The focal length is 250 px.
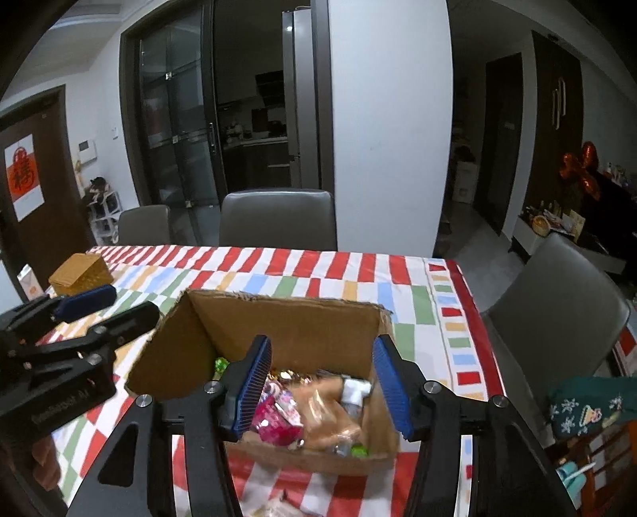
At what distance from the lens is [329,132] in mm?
1080

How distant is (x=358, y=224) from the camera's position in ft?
4.478

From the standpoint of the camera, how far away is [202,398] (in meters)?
0.068

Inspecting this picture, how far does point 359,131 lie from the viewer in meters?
1.053

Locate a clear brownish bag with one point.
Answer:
(326, 409)

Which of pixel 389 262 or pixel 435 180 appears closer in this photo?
pixel 389 262

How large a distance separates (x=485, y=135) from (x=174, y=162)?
11.292ft

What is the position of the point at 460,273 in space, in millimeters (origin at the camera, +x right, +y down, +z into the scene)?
(323, -1, 510)

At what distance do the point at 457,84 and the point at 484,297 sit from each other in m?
3.056

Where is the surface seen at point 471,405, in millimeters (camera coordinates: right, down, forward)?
(54, 48, 68)

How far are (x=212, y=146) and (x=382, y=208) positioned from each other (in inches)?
43.83

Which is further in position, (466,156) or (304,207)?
(466,156)

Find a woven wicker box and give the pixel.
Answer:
[81, 275]

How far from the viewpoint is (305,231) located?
0.698 m

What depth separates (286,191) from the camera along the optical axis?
700 mm

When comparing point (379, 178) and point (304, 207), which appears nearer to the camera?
point (304, 207)

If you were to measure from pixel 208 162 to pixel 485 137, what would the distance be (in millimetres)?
3186

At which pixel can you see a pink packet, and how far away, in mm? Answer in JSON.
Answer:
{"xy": [275, 421], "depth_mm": 244}

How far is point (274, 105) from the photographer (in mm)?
2891

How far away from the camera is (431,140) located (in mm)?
1002

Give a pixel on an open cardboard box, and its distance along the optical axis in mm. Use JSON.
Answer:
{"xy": [287, 318], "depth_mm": 260}
